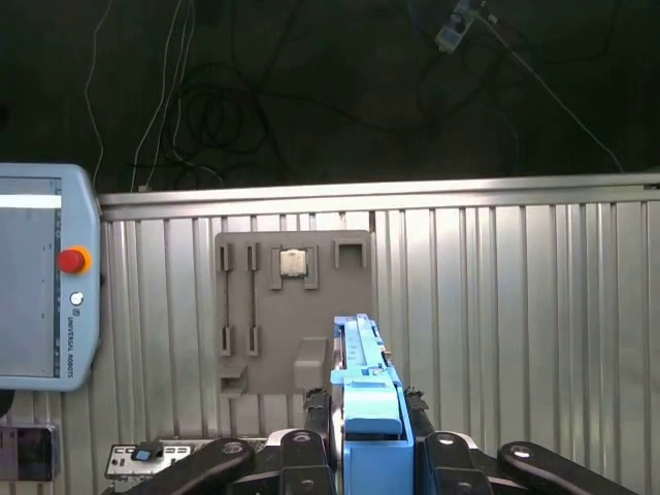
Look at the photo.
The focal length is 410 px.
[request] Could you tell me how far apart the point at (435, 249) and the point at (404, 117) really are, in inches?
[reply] 36.8
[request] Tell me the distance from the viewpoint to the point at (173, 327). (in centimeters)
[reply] 55.6
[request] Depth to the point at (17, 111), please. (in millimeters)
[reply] 1425
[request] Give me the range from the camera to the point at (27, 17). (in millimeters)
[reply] 1420
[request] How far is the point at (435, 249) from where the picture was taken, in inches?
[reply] 21.3
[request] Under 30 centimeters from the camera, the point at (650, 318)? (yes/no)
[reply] no
